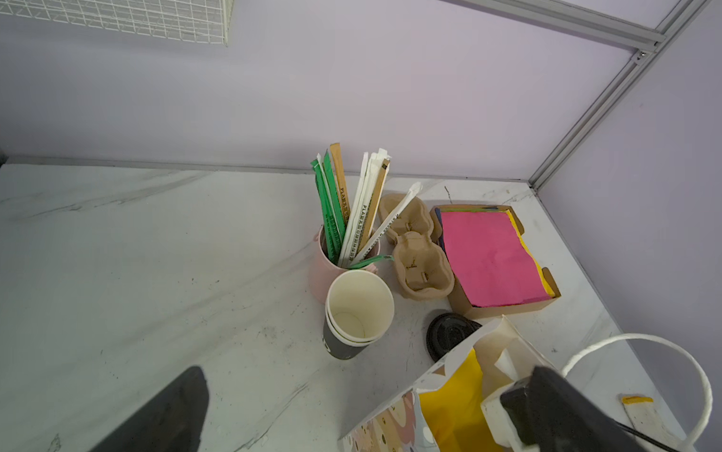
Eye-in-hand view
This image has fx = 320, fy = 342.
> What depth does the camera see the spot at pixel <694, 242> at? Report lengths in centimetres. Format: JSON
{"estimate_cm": 58.6}
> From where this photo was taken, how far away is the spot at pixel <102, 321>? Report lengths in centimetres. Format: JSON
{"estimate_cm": 45.1}
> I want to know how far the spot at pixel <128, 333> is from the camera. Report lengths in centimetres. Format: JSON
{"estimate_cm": 44.9}
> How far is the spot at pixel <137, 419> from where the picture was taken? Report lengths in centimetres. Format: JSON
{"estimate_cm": 7.5}
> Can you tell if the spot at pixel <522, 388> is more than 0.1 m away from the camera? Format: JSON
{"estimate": true}
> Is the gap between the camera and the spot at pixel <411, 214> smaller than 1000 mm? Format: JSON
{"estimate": true}
